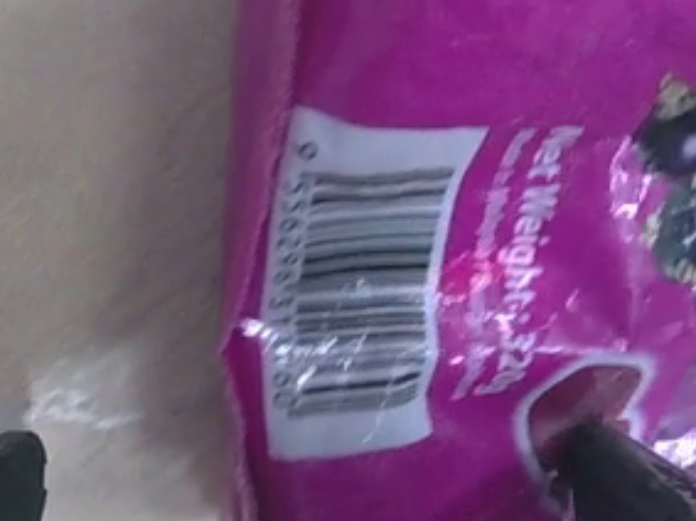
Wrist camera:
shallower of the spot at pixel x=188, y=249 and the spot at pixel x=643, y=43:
the spot at pixel x=643, y=43
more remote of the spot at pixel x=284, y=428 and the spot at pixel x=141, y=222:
the spot at pixel x=141, y=222
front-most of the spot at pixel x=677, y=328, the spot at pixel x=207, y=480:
the spot at pixel x=677, y=328
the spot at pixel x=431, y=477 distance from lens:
12.2 cm
